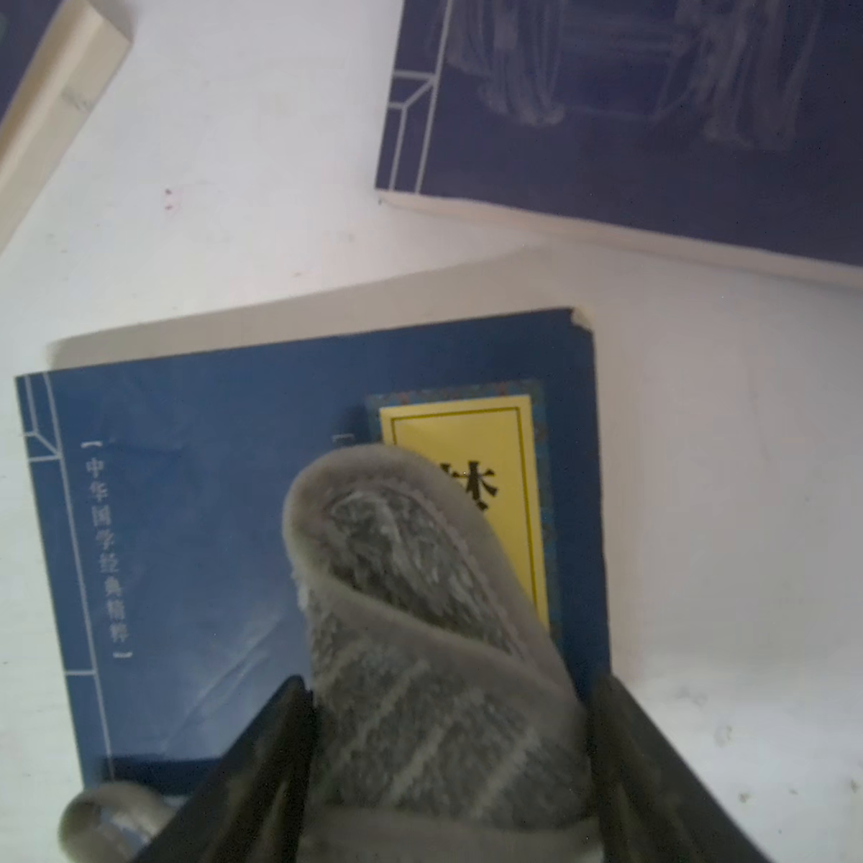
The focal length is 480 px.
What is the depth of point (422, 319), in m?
0.105
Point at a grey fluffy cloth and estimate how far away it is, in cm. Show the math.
Location: (444, 603)
Endpoints: (313, 660), (554, 648)
Apparent span = sqrt((554 - 313)**2 + (660 - 648)**2) = 241 px
True span ~ 4.6 cm
Distance from the camera = focal length * true span / apparent span = 480 * 4.6 / 241 = 9.2 cm
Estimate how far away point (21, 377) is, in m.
0.111
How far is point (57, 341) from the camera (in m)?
0.116
